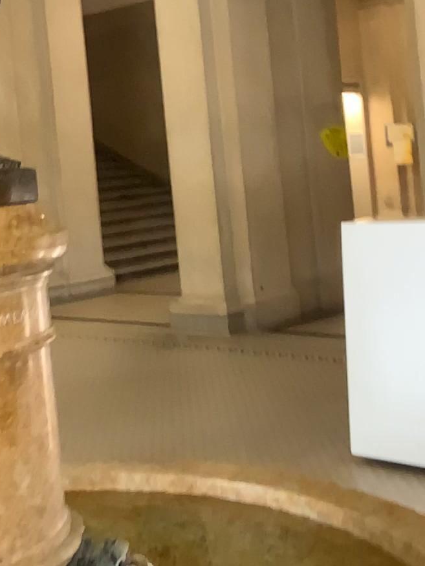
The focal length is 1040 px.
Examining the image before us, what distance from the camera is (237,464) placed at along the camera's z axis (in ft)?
8.55

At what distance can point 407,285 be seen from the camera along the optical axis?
480 cm

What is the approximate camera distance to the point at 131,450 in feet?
16.2

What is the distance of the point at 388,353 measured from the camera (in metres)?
4.90

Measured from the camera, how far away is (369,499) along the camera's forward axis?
229 centimetres

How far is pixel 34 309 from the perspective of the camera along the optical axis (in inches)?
63.9

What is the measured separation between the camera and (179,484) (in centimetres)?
251

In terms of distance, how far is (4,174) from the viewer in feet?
5.12
